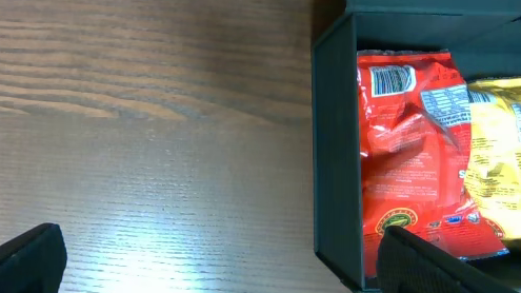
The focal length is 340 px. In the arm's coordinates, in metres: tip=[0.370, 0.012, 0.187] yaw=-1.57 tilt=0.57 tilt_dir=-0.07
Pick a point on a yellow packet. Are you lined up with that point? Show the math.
Yellow packet: at (508, 172)
Going straight down, the gripper lands at: (205, 188)
Offset right in the picture: about 0.226 m
Offset up in the picture: about 0.017 m
Picture right, in the arm's axes = (cos(yaw), sin(yaw)) = (cos(-1.57), sin(-1.57)) = (0.001, -1.000)
Picture up, in the arm's axes = (-sin(yaw), cos(yaw)) = (1.000, 0.001)
Move = offset right * picture right + offset up * picture up = 0.226 * (0.001, -1.000) + 0.017 * (1.000, 0.001) = (0.017, -0.226) m
New position = tip + move = (0.370, 0.012) + (0.017, -0.226) = (0.387, -0.214) m
Length of the move = sqrt(0.017^2 + (-0.226)^2) = 0.227 m
Lined up (within 0.02 m)? 0.227 >= 0.02, so no
